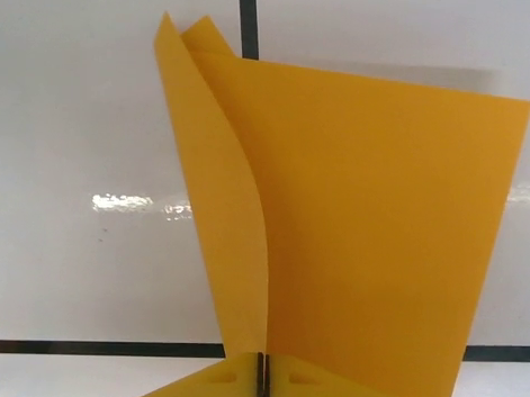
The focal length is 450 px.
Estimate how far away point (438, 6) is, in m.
0.10
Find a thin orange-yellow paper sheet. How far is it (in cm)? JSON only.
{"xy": [348, 194], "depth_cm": 10.0}
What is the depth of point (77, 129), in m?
0.11
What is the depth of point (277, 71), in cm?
10.1
